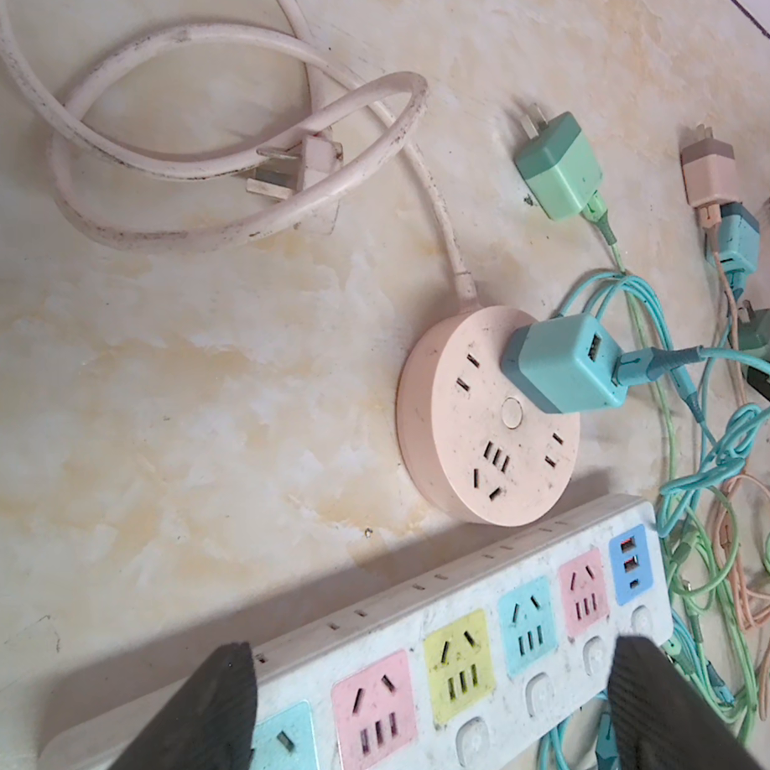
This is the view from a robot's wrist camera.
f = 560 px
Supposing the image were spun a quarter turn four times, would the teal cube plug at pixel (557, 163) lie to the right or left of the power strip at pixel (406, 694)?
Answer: Right
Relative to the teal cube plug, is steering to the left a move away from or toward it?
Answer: Away from
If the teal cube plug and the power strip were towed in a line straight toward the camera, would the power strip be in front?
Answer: Yes
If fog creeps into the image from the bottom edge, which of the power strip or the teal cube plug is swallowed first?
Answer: The power strip
